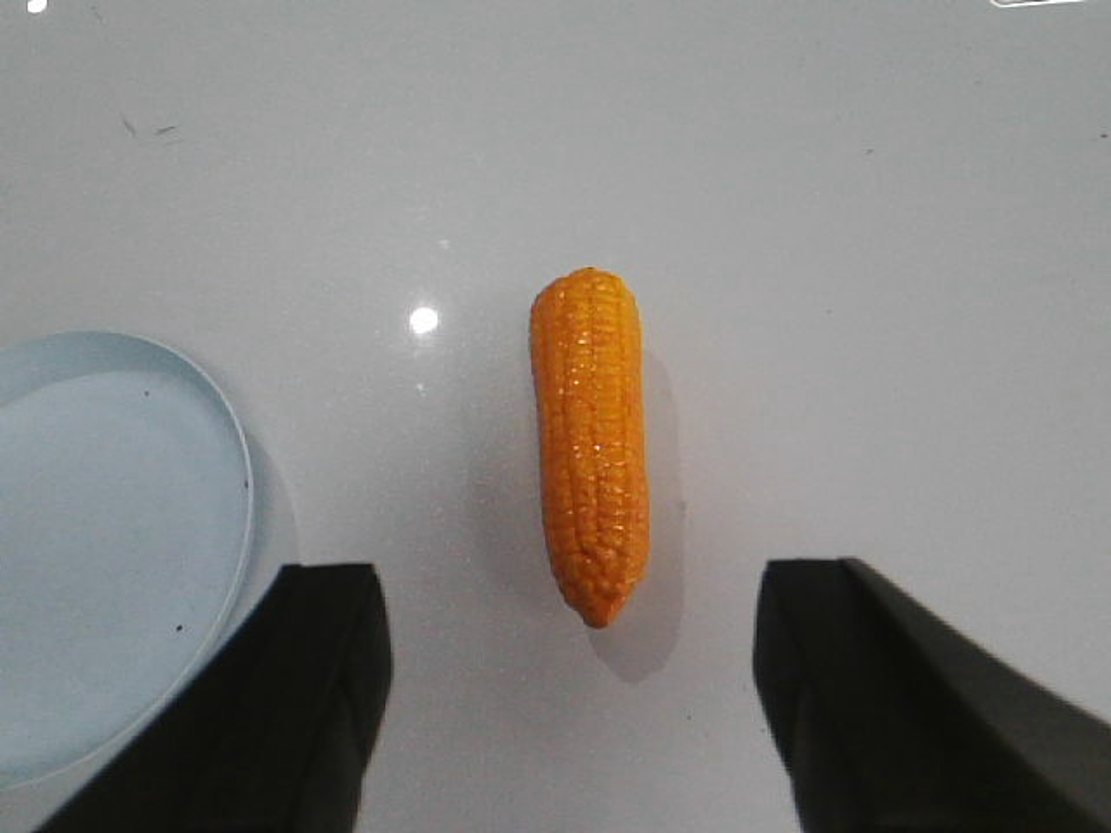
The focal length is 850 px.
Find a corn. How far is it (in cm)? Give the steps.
Pixel: (591, 443)
Endpoints: (583, 269), (598, 627)
Span in the image = √((598 − 583)² + (627 − 269)²) = 358 px
Actual span ≈ 13.5 cm
Distance from the camera = focal length × actual span / span in the image = 850 × 13.5 / 358 = 32.1 cm
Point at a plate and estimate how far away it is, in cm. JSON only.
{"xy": [106, 519], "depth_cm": 36.0}
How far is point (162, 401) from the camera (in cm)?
38.1
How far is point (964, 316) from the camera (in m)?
0.351
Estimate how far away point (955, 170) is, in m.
0.379
